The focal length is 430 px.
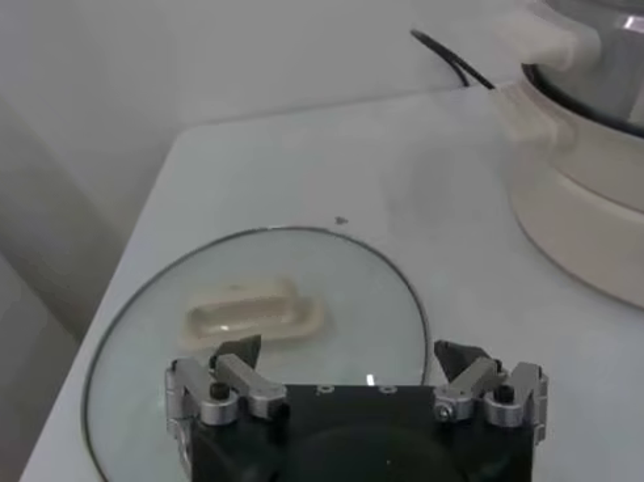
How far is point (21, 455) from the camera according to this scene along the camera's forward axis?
25.45 inches

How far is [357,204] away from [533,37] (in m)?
0.25

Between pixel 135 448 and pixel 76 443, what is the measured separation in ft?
0.16

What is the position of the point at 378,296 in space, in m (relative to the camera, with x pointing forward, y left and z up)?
(0.384, -0.050, -0.050)

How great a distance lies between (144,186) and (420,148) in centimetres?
46.4

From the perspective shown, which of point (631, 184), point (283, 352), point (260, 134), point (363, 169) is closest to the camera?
point (631, 184)

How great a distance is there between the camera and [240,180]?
0.56 meters

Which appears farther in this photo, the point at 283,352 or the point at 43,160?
the point at 43,160

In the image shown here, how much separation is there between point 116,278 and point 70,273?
19.24 inches

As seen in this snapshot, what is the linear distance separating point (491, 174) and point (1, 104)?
2.242ft

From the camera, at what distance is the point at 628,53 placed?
255mm

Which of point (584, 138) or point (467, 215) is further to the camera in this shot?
point (467, 215)

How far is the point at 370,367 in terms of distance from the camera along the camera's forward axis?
0.33 meters

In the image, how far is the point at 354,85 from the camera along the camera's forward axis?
0.66m

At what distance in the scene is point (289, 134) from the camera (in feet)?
2.06

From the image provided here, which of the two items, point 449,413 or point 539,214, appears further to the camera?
point 539,214

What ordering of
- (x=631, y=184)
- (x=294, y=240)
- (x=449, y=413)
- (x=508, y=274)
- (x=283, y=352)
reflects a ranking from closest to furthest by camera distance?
(x=449, y=413) < (x=631, y=184) < (x=283, y=352) < (x=508, y=274) < (x=294, y=240)

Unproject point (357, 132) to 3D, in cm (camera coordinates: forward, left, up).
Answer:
(60.6, -5.0, 15.2)

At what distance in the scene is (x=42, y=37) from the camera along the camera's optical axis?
0.57m

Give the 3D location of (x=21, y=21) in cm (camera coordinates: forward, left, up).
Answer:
(56.1, 39.1, 28.6)

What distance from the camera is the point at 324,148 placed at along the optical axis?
0.59 m

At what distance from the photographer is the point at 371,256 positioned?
1.389 feet

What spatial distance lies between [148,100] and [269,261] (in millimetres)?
373
